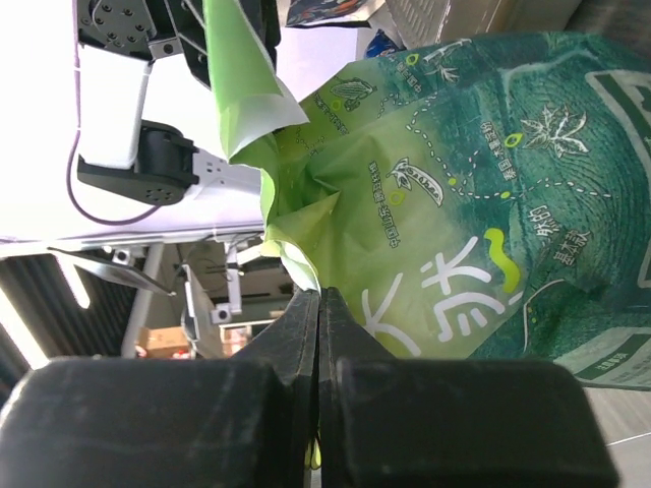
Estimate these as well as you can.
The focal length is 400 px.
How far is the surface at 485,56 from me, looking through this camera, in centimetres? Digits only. 17.5
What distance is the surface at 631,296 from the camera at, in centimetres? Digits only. 12.7
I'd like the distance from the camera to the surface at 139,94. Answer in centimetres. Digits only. 37.3
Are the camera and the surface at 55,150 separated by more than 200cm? no
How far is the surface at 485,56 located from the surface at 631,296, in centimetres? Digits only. 11.5
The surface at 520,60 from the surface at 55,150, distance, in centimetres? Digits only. 89.2
